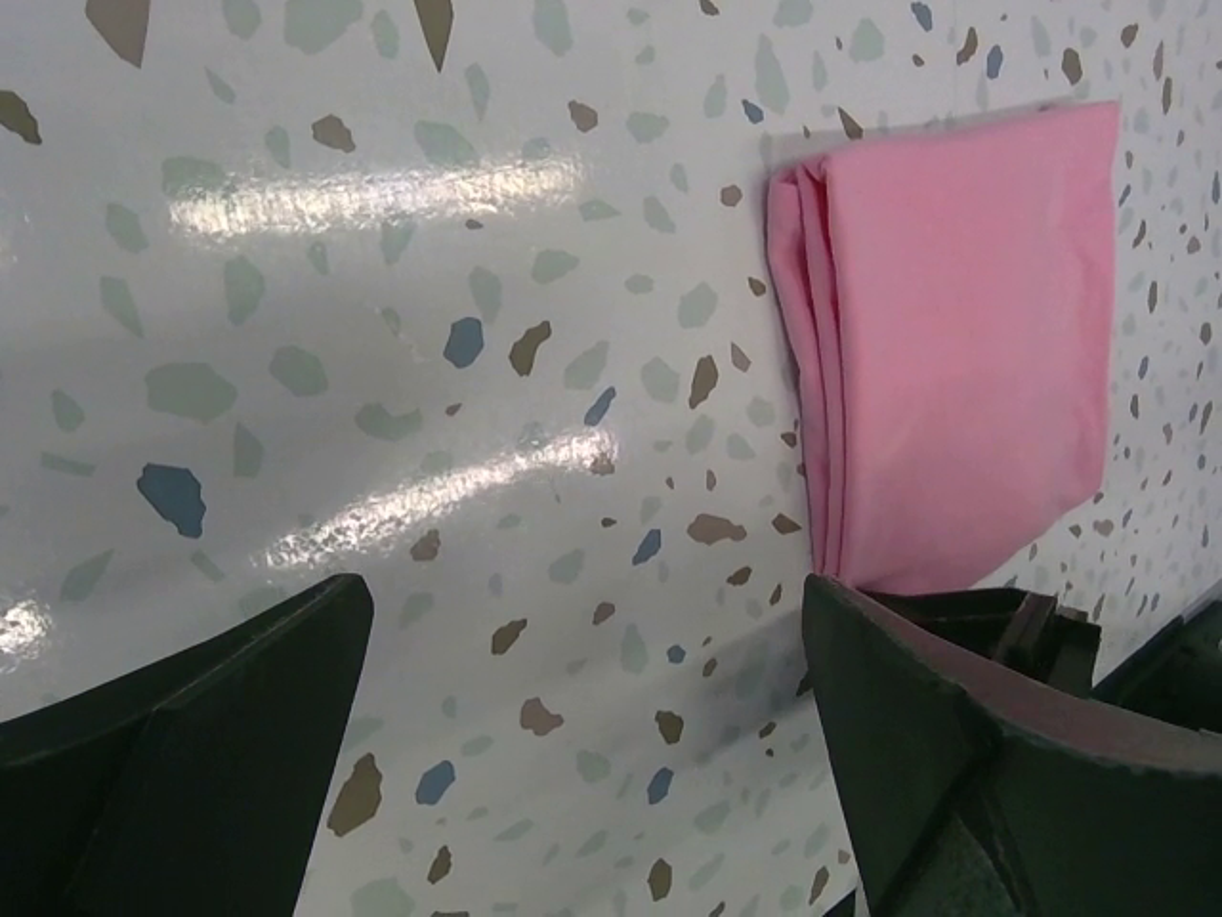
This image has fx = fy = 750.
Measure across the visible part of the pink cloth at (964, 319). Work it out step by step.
Physical span ≈ 20.8 cm
Edges: (936, 135), (1001, 562)
Span in the image = √((1001 - 936)² + (562 - 135)²) = 432 px
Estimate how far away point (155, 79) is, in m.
0.17
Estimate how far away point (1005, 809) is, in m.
0.07
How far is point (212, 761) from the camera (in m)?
0.09
